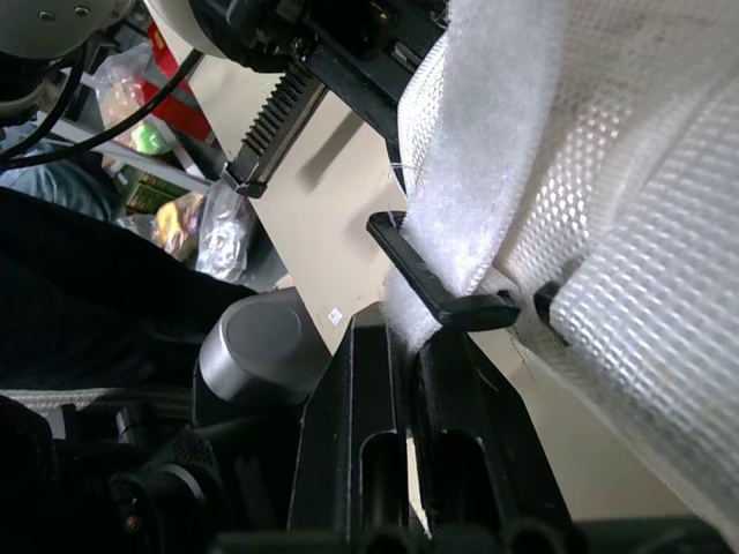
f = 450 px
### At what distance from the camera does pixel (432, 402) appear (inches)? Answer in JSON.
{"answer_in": 2.6}

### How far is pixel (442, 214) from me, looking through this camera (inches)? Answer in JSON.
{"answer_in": 2.7}

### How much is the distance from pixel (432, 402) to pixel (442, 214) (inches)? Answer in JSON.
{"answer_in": 1.1}

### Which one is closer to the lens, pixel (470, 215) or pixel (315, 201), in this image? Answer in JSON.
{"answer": "pixel (470, 215)"}

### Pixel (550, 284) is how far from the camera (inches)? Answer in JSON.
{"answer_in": 2.5}

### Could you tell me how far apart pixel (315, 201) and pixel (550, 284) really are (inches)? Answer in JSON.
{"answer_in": 5.2}

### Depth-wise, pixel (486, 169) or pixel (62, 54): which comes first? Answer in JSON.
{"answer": "pixel (486, 169)"}

